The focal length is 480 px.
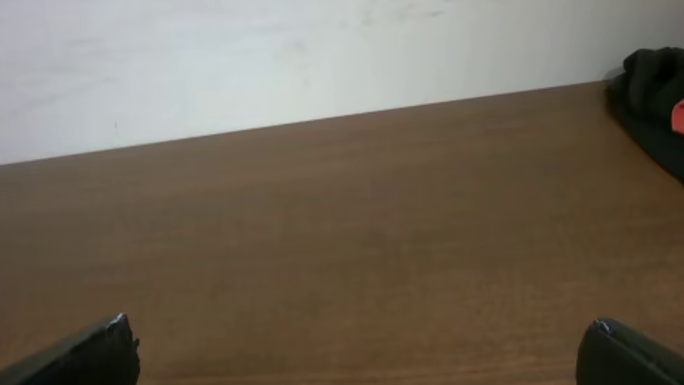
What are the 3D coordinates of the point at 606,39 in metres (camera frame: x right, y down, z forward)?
(0.326, -0.189, 0.566)

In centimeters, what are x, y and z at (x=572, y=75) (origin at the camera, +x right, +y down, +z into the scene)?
(29.5, -14.9, 59.2)

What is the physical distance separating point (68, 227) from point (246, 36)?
0.951 ft

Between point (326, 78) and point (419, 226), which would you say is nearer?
point (419, 226)

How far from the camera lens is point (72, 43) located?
1.916 ft

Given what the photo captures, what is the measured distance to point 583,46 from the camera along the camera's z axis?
22.52 inches

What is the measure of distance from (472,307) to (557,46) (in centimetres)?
40.2

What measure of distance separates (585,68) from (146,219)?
548mm

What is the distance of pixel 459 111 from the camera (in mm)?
585

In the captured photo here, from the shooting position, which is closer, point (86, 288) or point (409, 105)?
point (86, 288)

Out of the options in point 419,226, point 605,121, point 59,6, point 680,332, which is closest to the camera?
point 680,332

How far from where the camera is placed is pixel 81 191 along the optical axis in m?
0.568

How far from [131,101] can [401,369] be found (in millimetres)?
505

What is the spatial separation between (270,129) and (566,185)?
0.369 meters

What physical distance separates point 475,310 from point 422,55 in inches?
14.24

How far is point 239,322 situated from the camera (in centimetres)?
34.9

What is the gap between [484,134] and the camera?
1.718 ft

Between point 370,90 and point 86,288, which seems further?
point 370,90

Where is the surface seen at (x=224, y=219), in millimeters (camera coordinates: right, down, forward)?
(-112, 25, 467)

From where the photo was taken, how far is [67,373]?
7.6 centimetres

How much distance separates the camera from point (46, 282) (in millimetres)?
429

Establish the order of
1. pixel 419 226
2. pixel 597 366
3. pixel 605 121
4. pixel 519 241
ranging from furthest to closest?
pixel 605 121 → pixel 419 226 → pixel 519 241 → pixel 597 366

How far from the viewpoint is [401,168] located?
1.609 feet
